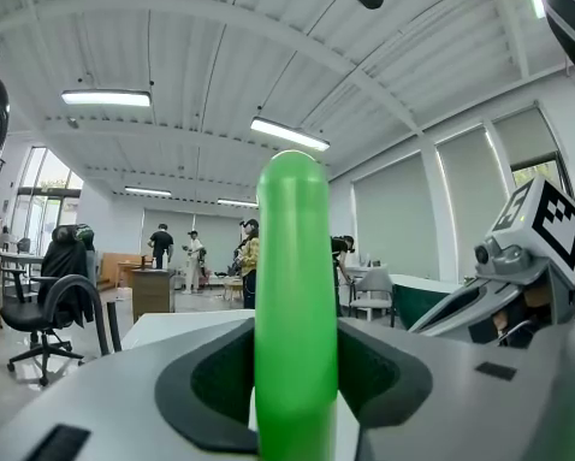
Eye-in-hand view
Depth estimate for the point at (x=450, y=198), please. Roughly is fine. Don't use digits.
Two hundred six centimetres

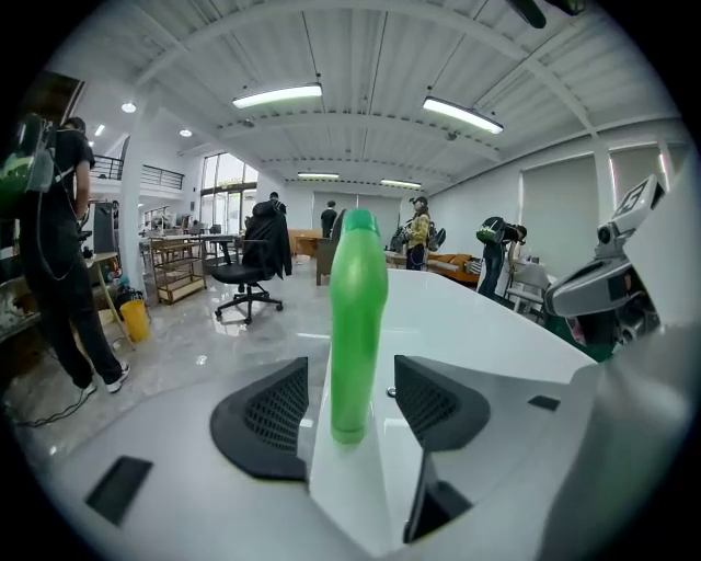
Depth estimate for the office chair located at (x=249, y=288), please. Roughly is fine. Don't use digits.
One hundred fifty-one centimetres

